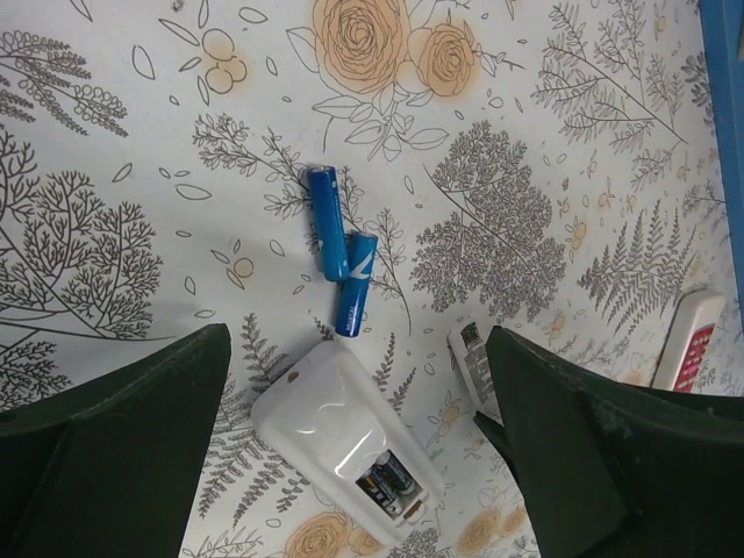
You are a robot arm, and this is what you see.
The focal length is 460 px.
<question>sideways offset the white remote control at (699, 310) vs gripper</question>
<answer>Right by 10.9 inches.</answer>
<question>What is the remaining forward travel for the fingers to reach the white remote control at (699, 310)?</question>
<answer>5.5 inches.</answer>
